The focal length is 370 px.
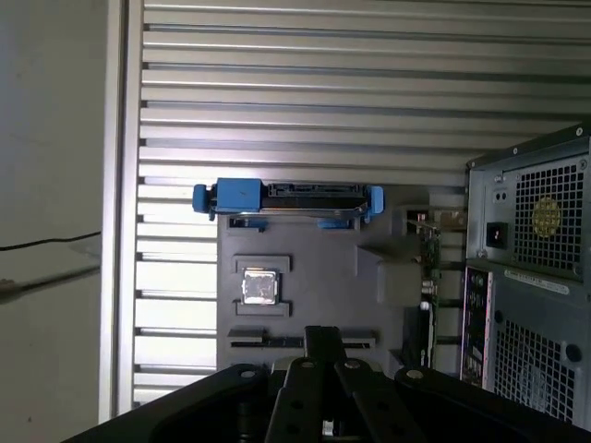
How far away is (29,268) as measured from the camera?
1.191 m

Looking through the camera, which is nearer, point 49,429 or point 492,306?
point 492,306

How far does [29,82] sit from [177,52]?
45.29 inches

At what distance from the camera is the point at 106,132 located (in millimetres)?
375

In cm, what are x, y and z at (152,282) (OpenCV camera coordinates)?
(-14.9, 6.0, 38.0)

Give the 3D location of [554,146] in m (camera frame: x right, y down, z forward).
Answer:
(0.179, -0.055, 0.249)

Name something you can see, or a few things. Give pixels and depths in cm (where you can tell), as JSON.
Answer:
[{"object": "ram", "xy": [268, 343], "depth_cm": 35.9}, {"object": "green expansion card", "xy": [428, 268]}, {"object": "grey holder", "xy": [305, 249], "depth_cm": 37.1}, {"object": "hard drive", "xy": [286, 196], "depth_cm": 22.5}, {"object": "square silver processor", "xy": [259, 287], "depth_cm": 36.0}, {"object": "computer case", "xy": [540, 277], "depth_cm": 25.8}]

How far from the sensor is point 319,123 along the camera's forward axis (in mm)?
378

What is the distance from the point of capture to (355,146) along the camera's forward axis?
0.378 meters

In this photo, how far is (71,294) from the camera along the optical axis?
1.178 meters

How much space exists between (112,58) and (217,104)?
0.119 meters

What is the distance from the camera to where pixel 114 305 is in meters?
0.379

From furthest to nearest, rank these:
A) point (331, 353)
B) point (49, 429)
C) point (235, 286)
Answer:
point (49, 429)
point (235, 286)
point (331, 353)

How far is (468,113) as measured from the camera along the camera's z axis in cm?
37.7

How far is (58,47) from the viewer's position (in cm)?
118.6

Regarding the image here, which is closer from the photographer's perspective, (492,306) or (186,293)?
(492,306)

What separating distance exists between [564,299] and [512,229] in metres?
0.094

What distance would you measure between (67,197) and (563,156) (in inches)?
52.44
